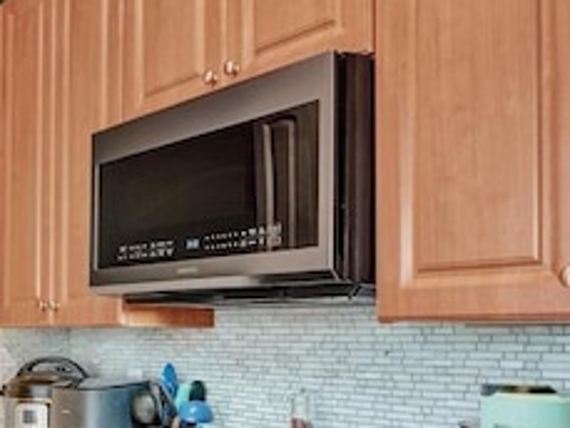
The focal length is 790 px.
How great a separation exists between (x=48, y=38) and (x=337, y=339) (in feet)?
3.89

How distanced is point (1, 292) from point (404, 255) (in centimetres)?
148

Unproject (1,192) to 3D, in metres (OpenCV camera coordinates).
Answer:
(-0.89, -0.07, 2.42)

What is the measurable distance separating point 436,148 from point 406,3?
0.84ft

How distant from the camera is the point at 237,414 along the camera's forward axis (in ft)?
6.84

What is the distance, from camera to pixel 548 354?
5.08 feet

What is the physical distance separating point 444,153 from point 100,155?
3.03 feet

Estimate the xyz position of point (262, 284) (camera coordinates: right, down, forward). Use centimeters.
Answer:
(-5, 14, 155)

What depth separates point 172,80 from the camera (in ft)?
6.05

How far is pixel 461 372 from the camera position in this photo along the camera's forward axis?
1.65 metres

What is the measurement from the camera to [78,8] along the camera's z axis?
2.15m

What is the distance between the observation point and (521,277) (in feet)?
4.11

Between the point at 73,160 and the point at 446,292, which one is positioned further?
the point at 73,160

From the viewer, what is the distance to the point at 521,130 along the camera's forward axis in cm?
127

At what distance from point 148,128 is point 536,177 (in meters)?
0.89

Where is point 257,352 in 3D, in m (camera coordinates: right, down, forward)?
(-0.08, 0.36, 2.05)

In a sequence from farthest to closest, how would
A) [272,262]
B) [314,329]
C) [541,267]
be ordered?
1. [314,329]
2. [272,262]
3. [541,267]

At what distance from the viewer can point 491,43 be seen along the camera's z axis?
1.32m

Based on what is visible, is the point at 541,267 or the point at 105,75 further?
the point at 105,75

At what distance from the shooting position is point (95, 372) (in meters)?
2.55

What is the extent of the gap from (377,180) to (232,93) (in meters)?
0.37

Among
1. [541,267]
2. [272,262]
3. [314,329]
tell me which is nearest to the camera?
[541,267]
